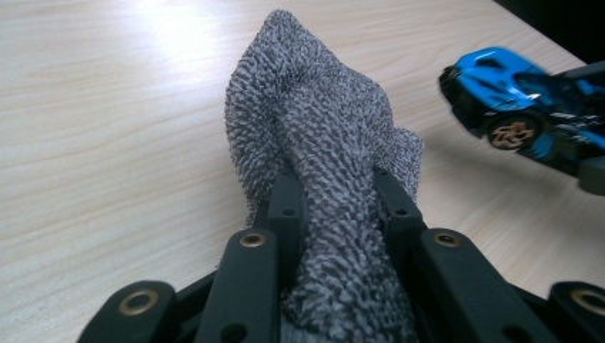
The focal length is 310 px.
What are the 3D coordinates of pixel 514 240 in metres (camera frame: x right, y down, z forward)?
(0.132, 0.043, 0.191)

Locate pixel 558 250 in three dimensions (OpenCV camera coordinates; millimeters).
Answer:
(163, 50, 196)

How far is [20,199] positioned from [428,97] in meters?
0.272

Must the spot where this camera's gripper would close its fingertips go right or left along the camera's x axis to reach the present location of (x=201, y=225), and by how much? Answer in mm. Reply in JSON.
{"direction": "left", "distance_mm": 58}

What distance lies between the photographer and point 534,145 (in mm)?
155

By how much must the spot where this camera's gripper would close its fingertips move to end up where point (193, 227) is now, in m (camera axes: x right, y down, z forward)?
(-0.061, 0.019, 0.033)

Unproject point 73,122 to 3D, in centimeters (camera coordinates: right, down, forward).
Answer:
(-12.2, -2.6, 16.3)

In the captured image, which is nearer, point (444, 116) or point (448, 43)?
point (444, 116)

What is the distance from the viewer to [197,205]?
15.4 centimetres

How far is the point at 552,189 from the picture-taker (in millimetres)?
231

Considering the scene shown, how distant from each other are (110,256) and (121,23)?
171 mm

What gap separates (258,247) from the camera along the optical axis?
66mm

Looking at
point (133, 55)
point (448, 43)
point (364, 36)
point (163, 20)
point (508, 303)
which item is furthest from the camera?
point (448, 43)

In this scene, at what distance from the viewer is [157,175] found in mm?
157

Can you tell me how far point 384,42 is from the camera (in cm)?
29.6

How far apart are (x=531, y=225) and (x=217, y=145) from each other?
0.208 metres

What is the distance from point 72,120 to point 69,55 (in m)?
0.055

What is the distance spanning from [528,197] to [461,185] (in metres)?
0.055

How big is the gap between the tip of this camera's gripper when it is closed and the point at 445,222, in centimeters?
10.9

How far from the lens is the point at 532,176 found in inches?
9.20

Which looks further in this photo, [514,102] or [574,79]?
[574,79]

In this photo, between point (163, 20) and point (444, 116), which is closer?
point (163, 20)

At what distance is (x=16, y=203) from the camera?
0.133m

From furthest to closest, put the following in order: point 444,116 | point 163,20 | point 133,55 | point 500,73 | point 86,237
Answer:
1. point 444,116
2. point 163,20
3. point 133,55
4. point 500,73
5. point 86,237

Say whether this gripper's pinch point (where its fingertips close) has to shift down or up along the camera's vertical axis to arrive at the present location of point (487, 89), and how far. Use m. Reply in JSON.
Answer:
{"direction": "up", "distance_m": 0.050}

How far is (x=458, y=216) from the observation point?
0.629ft

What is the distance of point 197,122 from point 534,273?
8.58 inches
